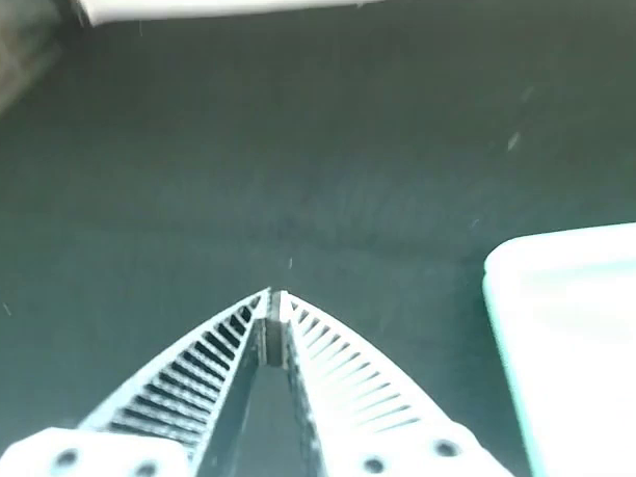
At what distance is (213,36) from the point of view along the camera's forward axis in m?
0.42

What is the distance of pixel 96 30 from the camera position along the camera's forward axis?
45.5cm

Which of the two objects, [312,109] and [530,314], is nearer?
[530,314]

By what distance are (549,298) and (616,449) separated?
7.6 centimetres

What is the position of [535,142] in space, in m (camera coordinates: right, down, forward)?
(0.141, -0.062, 0.311)

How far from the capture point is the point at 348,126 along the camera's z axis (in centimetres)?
34.0

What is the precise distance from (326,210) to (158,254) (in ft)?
0.37

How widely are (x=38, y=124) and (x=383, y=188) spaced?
0.29 m

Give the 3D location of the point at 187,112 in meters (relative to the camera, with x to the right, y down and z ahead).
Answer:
(-0.103, -0.099, 0.370)

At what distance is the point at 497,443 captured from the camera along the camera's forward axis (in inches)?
8.86

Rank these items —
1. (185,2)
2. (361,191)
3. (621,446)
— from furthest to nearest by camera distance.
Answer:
(185,2)
(361,191)
(621,446)

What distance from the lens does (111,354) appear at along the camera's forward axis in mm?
273

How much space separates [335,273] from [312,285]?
0.01m

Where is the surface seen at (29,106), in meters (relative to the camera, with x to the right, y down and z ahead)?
(-0.248, -0.114, 0.400)

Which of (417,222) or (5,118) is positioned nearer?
(417,222)

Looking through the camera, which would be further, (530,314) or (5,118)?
(5,118)

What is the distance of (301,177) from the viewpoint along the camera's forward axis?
1.058ft

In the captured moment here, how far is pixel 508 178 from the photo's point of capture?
300 mm

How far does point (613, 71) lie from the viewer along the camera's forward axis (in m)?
0.33

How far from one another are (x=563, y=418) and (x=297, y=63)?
0.31m

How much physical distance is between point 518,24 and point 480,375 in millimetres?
281

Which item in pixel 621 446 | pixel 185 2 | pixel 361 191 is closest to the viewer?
pixel 621 446

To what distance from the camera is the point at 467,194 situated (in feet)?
0.98
